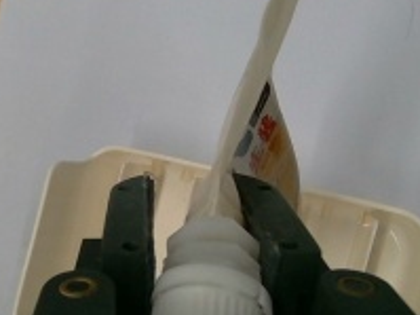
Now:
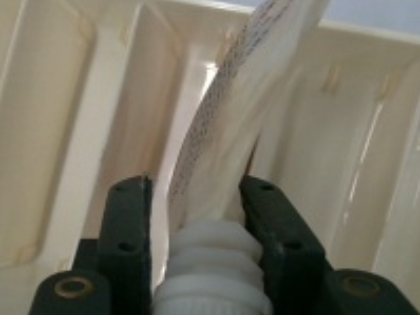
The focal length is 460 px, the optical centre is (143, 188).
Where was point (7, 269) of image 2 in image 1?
out of view
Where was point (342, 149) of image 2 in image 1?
[337, 257]
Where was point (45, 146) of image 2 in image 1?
hidden
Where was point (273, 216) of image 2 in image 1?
on the gripper
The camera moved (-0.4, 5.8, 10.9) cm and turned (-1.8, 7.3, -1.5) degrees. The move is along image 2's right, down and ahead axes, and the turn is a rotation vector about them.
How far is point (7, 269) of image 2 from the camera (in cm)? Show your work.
Same point in image 1: out of view, so can't triangulate
Estimated depth ~ 22.5 cm
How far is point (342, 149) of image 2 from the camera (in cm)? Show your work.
Same point in image 1: (337, 257)
Lens distortion: small
Without the rotation = (337, 257) rotated by (1.8, -7.3, 1.5) degrees = (269, 244)
Parallax in y = 244 - 149 = 95 px
Pixels from centre = 244 - 188 = 56 px
Depth = (focal length * move down - pixels from centre * move ahead) / parallax = (460 * 5.8 - 56 * 10.9) / 95 = (2668 - 610.4) / 95 = 2057.6 / 95 = 21.7 cm
